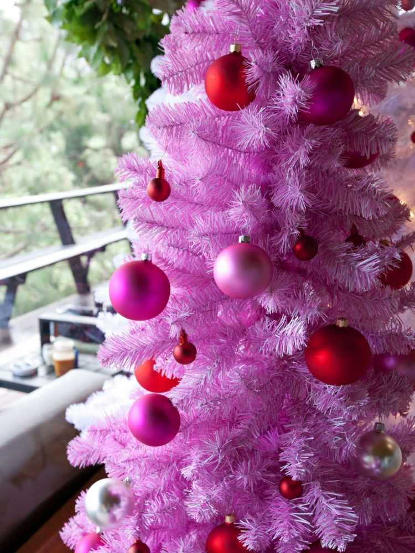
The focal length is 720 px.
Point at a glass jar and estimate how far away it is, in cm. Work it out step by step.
Location: (63, 355)
Endpoints: (61, 376), (64, 338)
Size in the image = √((64 − 61)² + (376 − 338)²) = 38 px
Actual size ≈ 9.7 cm
Depth = focal length × actual size / size in the image = 720 × 9.7 / 38 = 183.8 cm
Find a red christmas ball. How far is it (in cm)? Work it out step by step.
Location: (338, 354)
Endpoints: (305, 350), (371, 358)
Size in the image = √((371 − 305)² + (358 − 350)²) = 66 px
Actual size ≈ 8.0 cm
Depth = focal length × actual size / size in the image = 720 × 8.0 / 66 = 87.3 cm
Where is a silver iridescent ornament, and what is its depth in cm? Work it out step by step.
Location: (378, 454)
Endpoints: (375, 423), (382, 479)
Size in the image = √((382 − 375)² + (479 − 423)²) = 56 px
Actual size ≈ 7.3 cm
Depth = focal length × actual size / size in the image = 720 × 7.3 / 56 = 93.9 cm
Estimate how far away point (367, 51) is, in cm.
90.9
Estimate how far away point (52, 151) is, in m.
2.013
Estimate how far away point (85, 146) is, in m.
2.140
